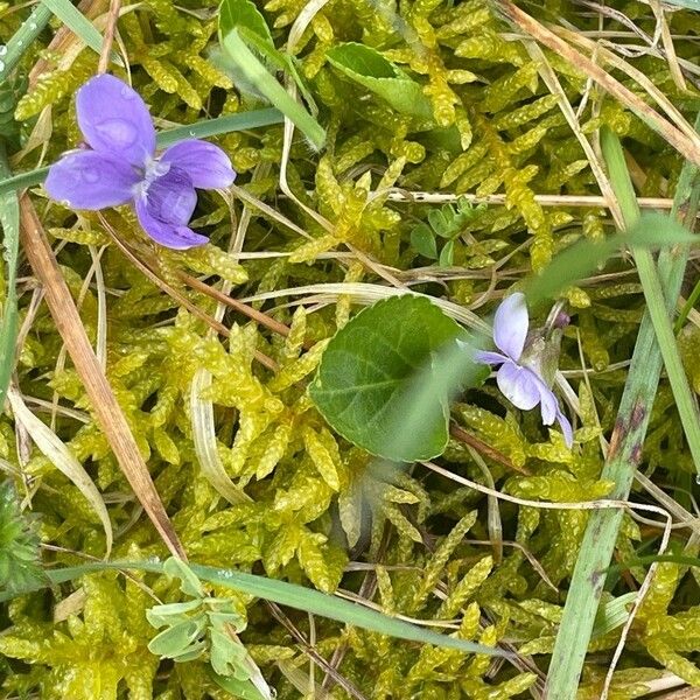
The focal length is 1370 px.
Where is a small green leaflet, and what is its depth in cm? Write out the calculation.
Location: (390, 378)
Endpoints: (375, 454), (406, 295)
Size in pixels = sqrt((406 - 375)^2 + (454 - 295)^2) = 162 px
Real size: about 1.8 cm
Depth = focal length * real size / size in pixels = 1370 * 1.8 / 162 = 15.2 cm
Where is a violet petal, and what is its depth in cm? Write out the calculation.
Location: (116, 119)
Endpoints: (86, 82), (146, 160)
Size in pixels = sqrt((146 - 86)^2 + (160 - 82)^2) = 98 px
Real size: about 1.0 cm
Depth = focal length * real size / size in pixels = 1370 * 1.0 / 98 = 14.0 cm
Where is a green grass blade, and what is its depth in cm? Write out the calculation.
Location: (219, 126)
Endpoints: (158, 139), (281, 114)
Size in pixels = sqrt((281 - 158)^2 + (139 - 114)^2) = 126 px
Real size: about 1.4 cm
Depth = focal length * real size / size in pixels = 1370 * 1.4 / 126 = 15.2 cm
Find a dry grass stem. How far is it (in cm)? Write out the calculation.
Location: (93, 373)
Endpoints: (20, 202), (177, 555)
Size in pixels = sqrt((177 - 20)^2 + (555 - 202)^2) = 386 px
Real size: about 4.4 cm
Depth = focal length * real size / size in pixels = 1370 * 4.4 / 386 = 15.6 cm
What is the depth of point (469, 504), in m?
0.164
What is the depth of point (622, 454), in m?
0.156
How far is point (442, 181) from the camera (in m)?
0.158
